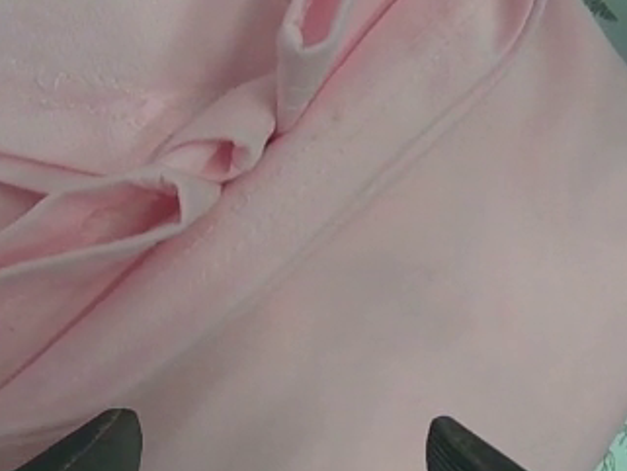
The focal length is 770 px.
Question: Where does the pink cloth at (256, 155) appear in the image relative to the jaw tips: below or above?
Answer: above

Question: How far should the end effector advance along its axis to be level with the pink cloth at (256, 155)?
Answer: 6.2 centimeters

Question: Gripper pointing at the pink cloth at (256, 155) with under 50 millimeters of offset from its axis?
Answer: yes

